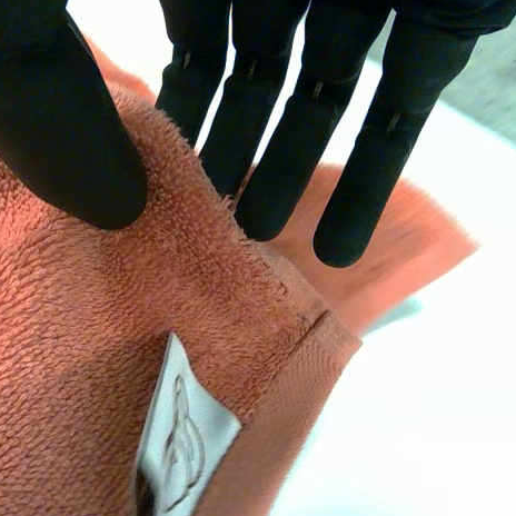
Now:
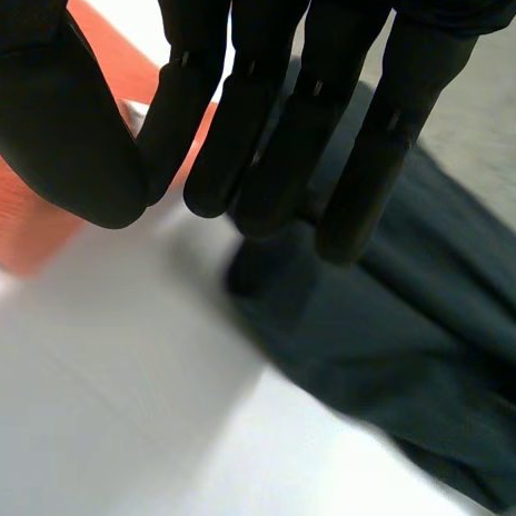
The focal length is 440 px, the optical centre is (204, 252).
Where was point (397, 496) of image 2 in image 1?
out of view
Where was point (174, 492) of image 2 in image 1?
out of view
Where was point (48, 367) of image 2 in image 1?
out of view
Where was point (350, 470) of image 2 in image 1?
out of view
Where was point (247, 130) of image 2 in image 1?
moved
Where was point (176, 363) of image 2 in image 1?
out of view
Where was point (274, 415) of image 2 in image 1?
out of view
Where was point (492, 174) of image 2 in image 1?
out of view
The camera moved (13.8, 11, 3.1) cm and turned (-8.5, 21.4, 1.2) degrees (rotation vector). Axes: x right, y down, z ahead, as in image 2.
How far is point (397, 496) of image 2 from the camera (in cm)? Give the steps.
Match in image 1: out of view, so can't triangulate
Depth by eye ≈ 17.6 cm
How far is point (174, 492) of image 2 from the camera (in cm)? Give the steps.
Match in image 1: out of view, so can't triangulate
Depth by eye ≈ 12.9 cm
